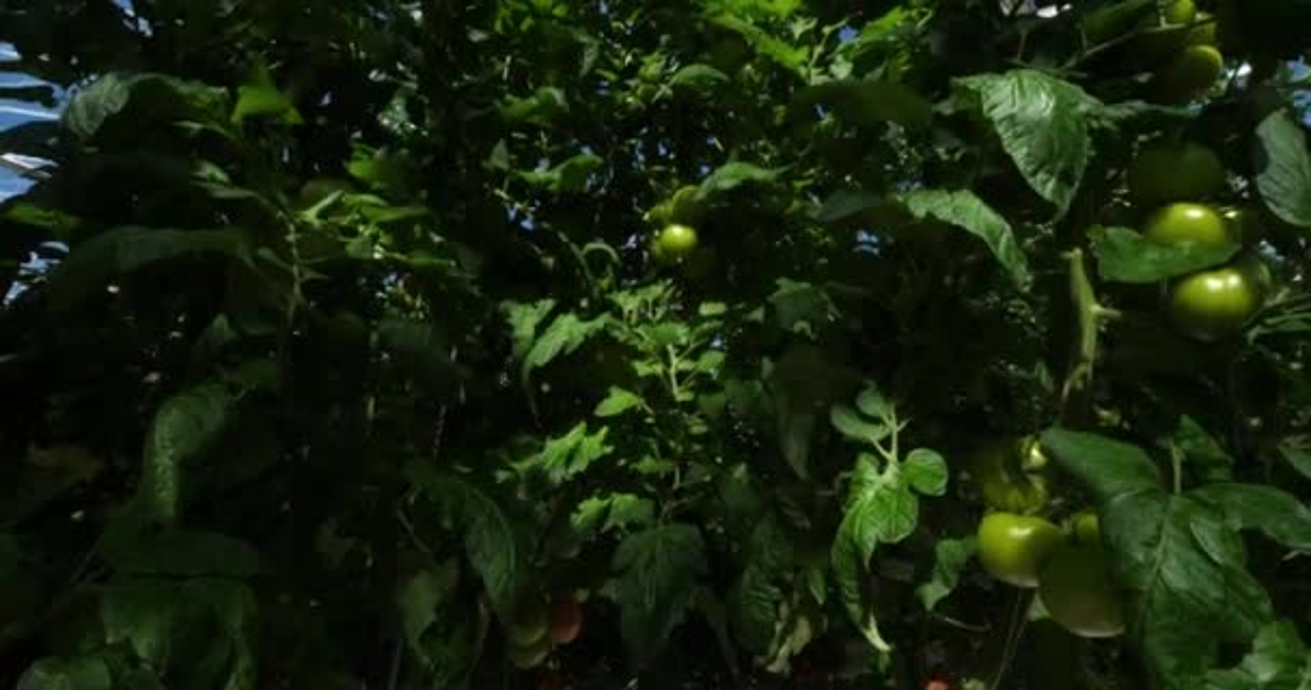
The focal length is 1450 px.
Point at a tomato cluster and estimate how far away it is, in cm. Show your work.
Position in the image: (1197, 227)
Edges: (1163, 143), (1232, 333)
Apparent size = √((1232 − 1163)² + (333 − 143)²) = 202 px
Real size ≈ 14.3 cm
Distance from the camera = focal length × real size / apparent size = 1450 × 14.3 / 202 = 102.6 cm
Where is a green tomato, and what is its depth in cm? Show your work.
Position in the image: (1215, 302)
Edges: (1169, 315), (1262, 287)
Apparent size = √((1262 − 1169)² + (315 − 287)²) = 97 px
Real size ≈ 6.7 cm
Distance from the camera = focal length × real size / apparent size = 1450 × 6.7 / 97 = 100.2 cm
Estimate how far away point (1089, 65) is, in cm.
116.8
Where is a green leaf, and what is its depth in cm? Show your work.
Position in the image: (134, 257)
Edges: (54, 277), (240, 233)
Apparent size = √((240 − 54)² + (277 − 233)²) = 191 px
Real size ≈ 13.4 cm
Distance from the camera = focal length × real size / apparent size = 1450 × 13.4 / 191 = 101.7 cm
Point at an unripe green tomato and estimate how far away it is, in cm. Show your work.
Position in the image: (1174, 173)
Edges: (1128, 177), (1223, 169)
Apparent size = √((1223 − 1128)² + (177 − 169)²) = 95 px
Real size ≈ 6.9 cm
Distance from the camera = focal length × real size / apparent size = 1450 × 6.9 / 95 = 105.3 cm
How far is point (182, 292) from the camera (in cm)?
127.5
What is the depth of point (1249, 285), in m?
1.003
